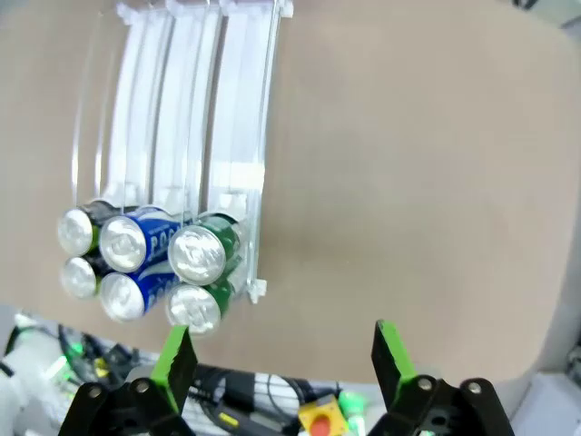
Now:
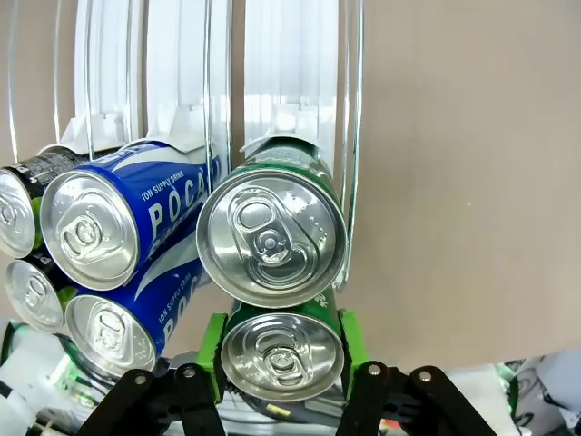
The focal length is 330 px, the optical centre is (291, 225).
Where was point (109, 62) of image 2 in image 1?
[133, 152]
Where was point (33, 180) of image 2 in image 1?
[93, 217]
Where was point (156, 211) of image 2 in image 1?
[154, 240]
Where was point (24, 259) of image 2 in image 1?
[81, 256]
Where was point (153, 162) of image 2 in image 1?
[155, 218]
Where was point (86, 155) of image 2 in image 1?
[119, 208]
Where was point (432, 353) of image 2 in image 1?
[332, 367]
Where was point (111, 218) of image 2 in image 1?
[135, 240]
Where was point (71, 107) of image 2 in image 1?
[106, 175]
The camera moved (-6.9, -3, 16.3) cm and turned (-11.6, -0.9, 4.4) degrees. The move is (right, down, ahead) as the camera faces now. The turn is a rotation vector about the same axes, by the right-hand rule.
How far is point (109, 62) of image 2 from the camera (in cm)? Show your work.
In image 1: (133, 152)
Lens distortion: too large to triangulate
Depth ~ 21.1 cm
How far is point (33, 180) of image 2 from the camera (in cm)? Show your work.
In image 1: (93, 217)
Lens distortion: too large to triangulate
Depth ~ 13.4 cm
